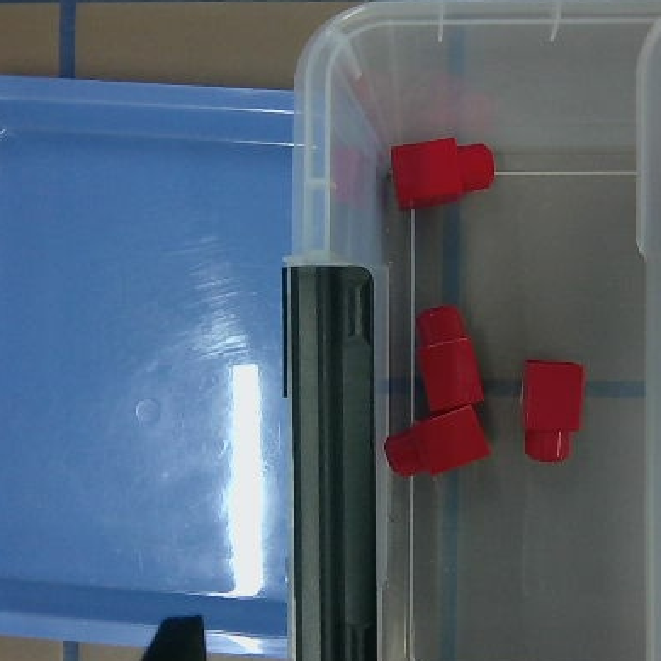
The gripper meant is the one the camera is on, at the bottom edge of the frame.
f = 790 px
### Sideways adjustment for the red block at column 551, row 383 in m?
0.081 to the right

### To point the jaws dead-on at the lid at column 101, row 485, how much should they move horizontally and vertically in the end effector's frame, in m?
0.189 to the left and 0.066 down

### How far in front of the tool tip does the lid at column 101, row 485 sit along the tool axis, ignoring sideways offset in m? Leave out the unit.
0.326

